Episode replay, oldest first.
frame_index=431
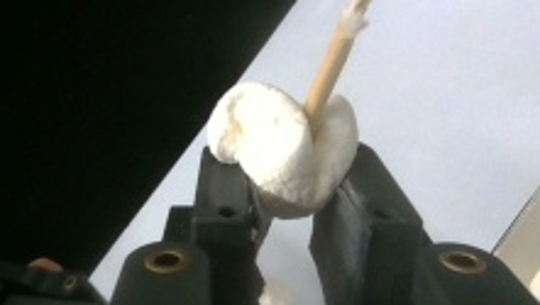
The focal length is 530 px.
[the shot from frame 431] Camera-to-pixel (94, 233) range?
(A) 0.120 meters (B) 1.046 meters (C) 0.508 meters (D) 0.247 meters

B

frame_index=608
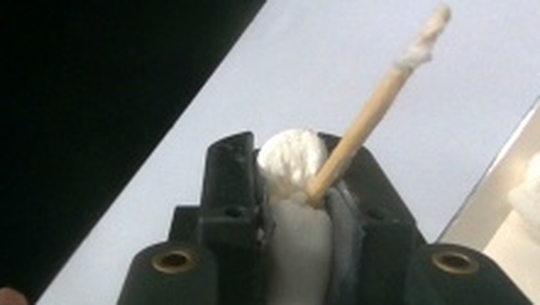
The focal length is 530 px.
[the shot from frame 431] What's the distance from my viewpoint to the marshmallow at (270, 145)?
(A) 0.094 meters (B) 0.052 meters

A

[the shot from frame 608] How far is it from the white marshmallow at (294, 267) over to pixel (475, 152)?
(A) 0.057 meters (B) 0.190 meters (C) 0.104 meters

B

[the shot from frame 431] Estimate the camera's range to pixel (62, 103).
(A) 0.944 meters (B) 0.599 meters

A

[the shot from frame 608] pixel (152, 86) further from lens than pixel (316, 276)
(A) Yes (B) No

A

